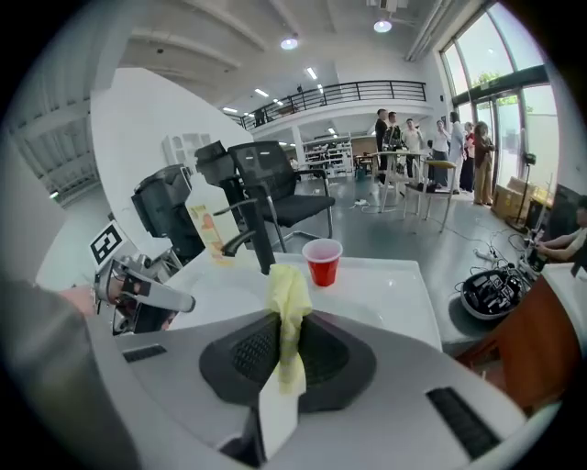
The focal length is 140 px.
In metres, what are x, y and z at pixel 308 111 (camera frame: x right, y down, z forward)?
(0.508, -4.451, 3.752)

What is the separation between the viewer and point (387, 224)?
1344 mm

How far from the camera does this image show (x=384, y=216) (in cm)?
151.5

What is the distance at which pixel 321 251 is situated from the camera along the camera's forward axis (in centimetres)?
28.1

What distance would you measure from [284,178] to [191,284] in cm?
103.2

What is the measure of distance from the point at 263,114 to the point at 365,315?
22.473 ft

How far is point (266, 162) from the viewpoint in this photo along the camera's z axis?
1.02 meters

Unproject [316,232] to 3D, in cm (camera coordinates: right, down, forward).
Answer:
(24.7, -8.2, 147.2)

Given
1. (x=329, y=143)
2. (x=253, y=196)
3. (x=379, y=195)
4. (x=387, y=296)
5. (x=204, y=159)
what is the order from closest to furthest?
(x=387, y=296) < (x=253, y=196) < (x=204, y=159) < (x=379, y=195) < (x=329, y=143)

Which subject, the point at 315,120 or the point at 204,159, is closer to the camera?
the point at 204,159

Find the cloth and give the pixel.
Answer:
(287,297)

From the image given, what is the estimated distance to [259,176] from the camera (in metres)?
0.99

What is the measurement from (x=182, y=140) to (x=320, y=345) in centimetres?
316.2

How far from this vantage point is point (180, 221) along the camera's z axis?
107.8 cm

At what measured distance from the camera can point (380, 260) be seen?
0.922ft

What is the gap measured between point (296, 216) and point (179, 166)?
132.9 centimetres

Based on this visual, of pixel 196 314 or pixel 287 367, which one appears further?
pixel 196 314

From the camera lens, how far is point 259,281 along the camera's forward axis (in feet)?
1.06
